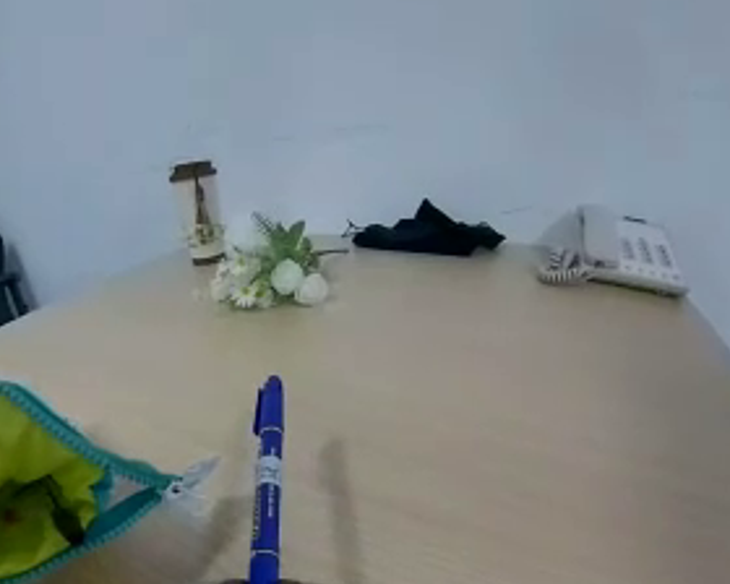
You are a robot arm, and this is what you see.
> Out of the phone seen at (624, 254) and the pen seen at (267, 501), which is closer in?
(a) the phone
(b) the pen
b
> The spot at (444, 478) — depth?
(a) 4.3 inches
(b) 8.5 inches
b
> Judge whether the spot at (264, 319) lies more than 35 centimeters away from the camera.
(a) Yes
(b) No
a
